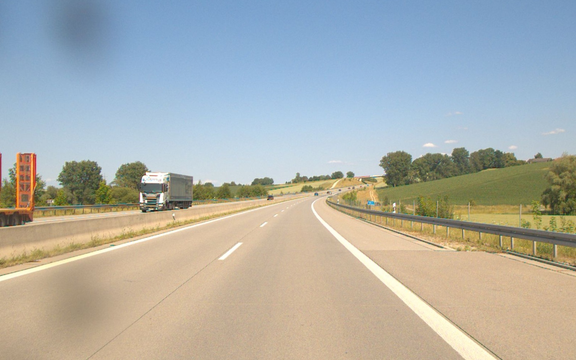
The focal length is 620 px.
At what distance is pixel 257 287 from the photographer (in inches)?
428

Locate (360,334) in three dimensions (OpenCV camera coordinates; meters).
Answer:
(0.84, 1.70, 7.09)

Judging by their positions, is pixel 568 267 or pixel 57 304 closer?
pixel 57 304

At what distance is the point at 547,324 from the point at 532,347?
4.95 feet

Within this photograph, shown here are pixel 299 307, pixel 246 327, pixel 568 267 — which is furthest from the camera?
pixel 568 267

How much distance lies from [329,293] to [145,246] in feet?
36.2

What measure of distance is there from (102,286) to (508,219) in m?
16.7

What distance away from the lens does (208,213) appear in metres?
47.1

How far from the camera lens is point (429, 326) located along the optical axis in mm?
7546

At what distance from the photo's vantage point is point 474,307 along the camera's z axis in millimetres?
8915

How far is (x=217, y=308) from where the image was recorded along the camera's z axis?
344 inches

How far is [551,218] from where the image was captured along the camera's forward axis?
32190 millimetres

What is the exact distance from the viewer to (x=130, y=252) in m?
17.7

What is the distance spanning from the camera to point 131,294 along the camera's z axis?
32.6 ft

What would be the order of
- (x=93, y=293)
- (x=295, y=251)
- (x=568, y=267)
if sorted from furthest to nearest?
(x=295, y=251)
(x=568, y=267)
(x=93, y=293)

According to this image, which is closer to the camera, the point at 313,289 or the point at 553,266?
the point at 313,289

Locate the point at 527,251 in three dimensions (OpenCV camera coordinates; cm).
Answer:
(706, 200, 1804)

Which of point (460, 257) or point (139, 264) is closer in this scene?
point (139, 264)

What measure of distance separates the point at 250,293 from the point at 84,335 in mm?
3585

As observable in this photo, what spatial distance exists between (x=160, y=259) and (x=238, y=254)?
2.39 metres

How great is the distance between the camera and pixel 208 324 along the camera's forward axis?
298 inches

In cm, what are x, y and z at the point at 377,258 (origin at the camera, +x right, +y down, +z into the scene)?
(238, 200, 1638)

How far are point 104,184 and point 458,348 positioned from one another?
7608 cm
